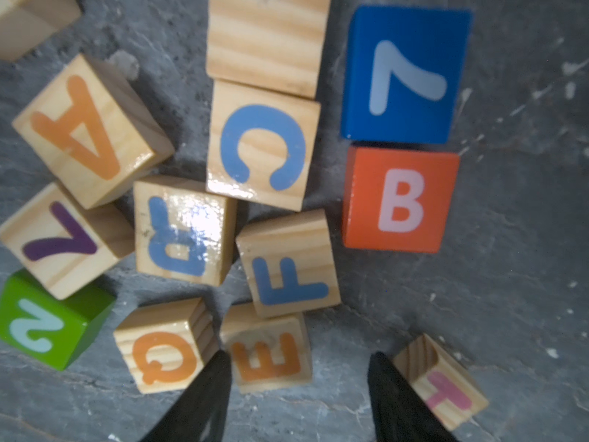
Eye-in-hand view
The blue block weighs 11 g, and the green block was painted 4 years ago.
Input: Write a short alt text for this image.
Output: Dark gripper fingers over wooden letter and number blocks scattered on a grey surface.
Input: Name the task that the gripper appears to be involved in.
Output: Picking up or sorting alphabet blocks
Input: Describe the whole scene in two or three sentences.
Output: Wooden toy blocks with painted letters and numbers lie on a mottled grey surface, seen from above. Most are natural wood, while a blue, a red-orange and a green one are painted all over. Two dark gripper fingers reach in from the bottom edge.
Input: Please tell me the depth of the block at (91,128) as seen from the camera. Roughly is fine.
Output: 73 mm
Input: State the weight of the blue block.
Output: 11 g
